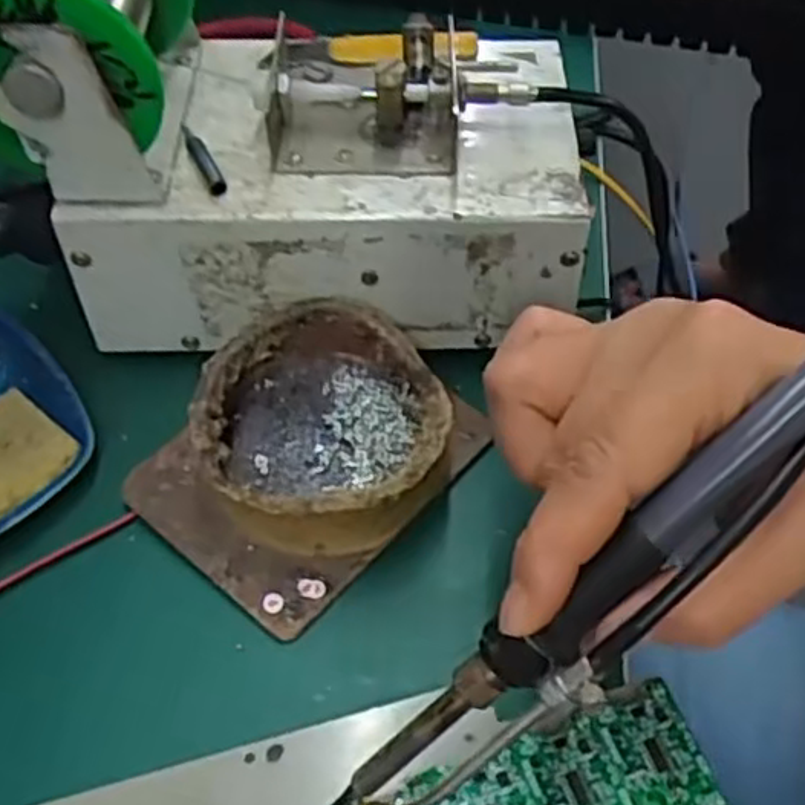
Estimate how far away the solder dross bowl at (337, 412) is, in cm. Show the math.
Opposite edges: (188, 427), (453, 427)
Physical size ≈ 9.1 cm
Size in the image = 453 - 188 = 265 px
Focal length ≈ 970 px
Depth = focal length × physical size / size in the image = 970 × 9.1 / 265 = 33.3 cm
